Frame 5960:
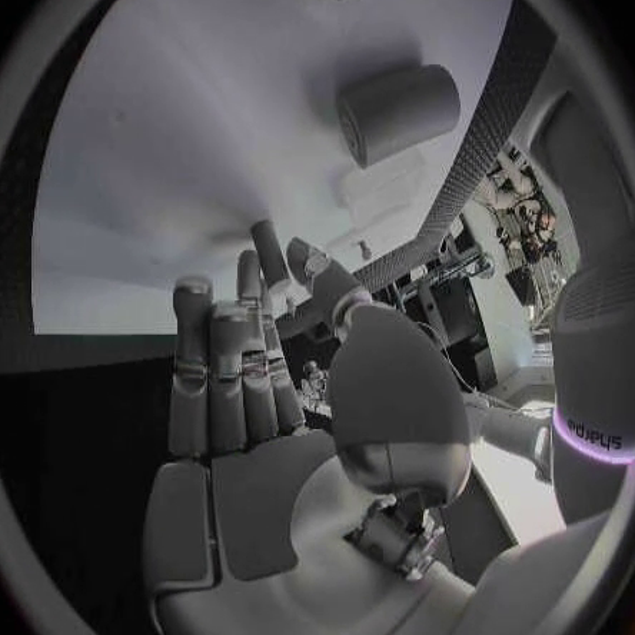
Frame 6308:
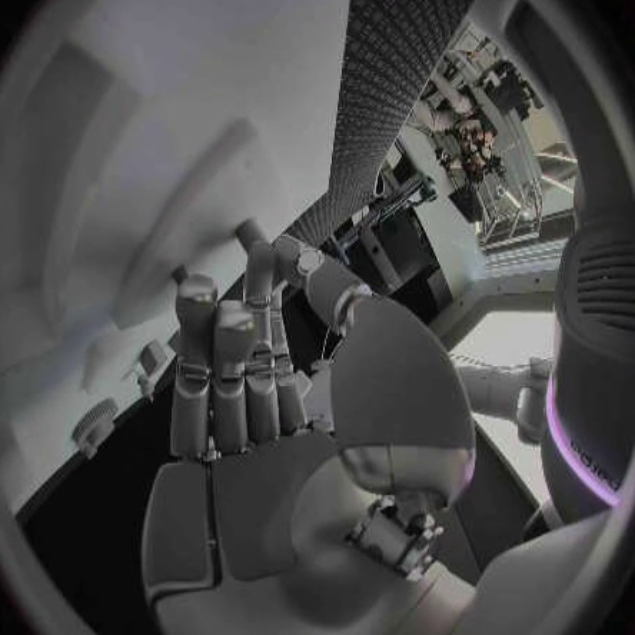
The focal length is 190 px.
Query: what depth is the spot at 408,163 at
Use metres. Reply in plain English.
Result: The camera is 0.910 meters from the spot at 408,163.
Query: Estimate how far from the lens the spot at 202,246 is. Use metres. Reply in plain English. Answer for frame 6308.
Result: Approximately 0.096 meters.
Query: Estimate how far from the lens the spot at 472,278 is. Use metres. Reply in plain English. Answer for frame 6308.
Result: 2.716 meters or so.
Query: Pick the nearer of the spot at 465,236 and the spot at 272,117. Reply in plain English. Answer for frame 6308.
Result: The closer one is the spot at 272,117.
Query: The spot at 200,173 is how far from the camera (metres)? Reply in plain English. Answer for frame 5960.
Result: Its depth is about 0.077 meters.
